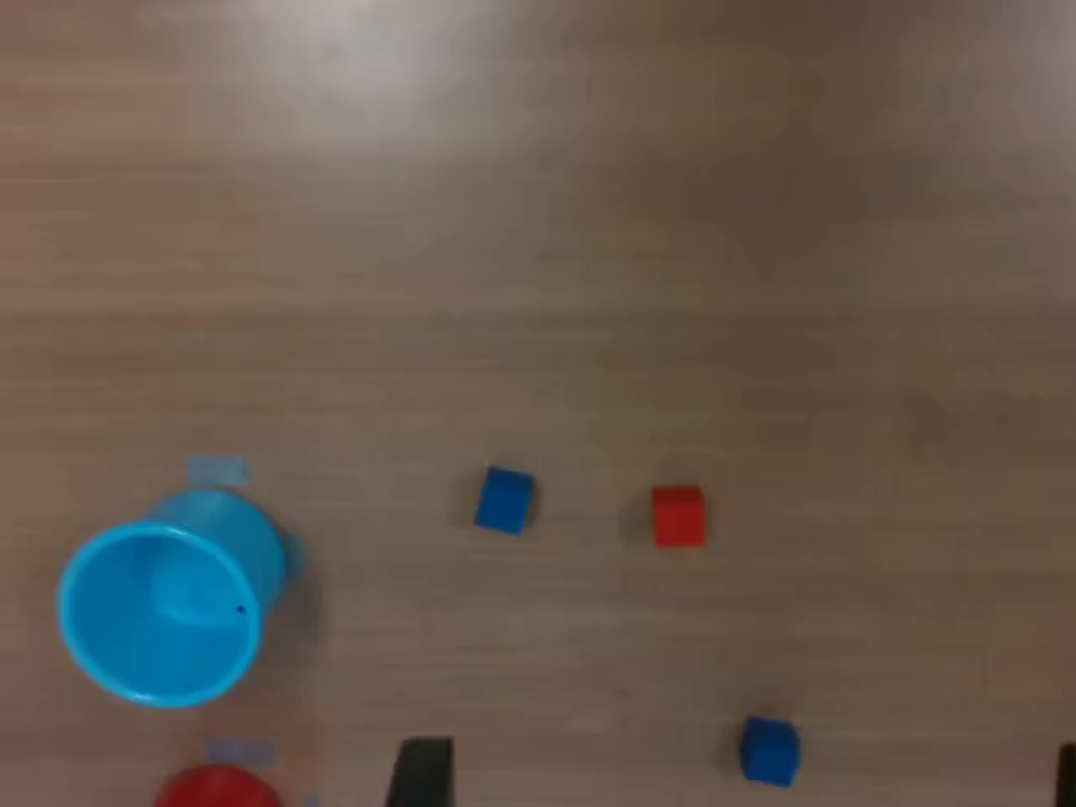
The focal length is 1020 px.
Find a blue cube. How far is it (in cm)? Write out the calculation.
Location: (767, 747)
Edges: (740, 745), (799, 758)
Span in the image = √((799 - 740)² + (758 - 745)²) = 60 px
Actual span ≈ 3.2 cm
Depth = focal length × actual span / span in the image = 1020 × 3.2 / 60 = 54.4 cm
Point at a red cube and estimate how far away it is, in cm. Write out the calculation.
Location: (678, 505)
Edges: (679, 486), (679, 547)
Span in the image = 547 - 486 = 61 px
Actual span ≈ 3.3 cm
Depth = focal length × actual span / span in the image = 1020 × 3.3 / 61 = 55.2 cm
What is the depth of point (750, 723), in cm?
58.8
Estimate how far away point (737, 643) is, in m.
0.58
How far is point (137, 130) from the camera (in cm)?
51.8
